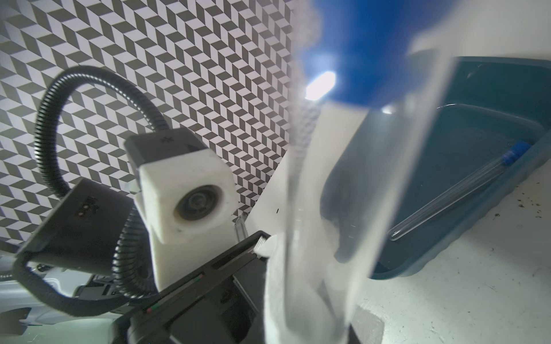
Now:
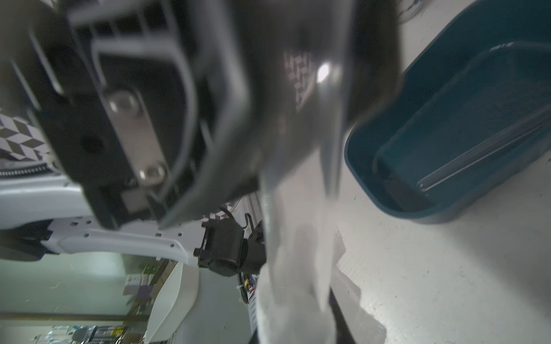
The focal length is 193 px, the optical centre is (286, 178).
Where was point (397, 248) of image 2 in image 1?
[374, 299]
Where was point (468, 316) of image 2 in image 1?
out of view
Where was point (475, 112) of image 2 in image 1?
[433, 164]
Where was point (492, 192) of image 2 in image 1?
[452, 245]
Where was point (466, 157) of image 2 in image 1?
[428, 208]
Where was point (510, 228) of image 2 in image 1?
[470, 282]
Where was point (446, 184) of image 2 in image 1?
[413, 235]
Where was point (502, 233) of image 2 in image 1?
[463, 287]
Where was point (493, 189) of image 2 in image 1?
[452, 242]
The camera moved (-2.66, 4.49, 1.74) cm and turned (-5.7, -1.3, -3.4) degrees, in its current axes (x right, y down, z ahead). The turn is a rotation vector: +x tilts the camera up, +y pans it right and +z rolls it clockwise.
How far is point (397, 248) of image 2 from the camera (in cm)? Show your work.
Same point in image 1: (374, 299)
Lens distortion: small, but non-square pixels can throw off triangulation
Depth by eye: about 23.7 cm
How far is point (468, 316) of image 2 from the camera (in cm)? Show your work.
Same point in image 1: out of view, so can't triangulate
Depth by eye: about 17.3 cm
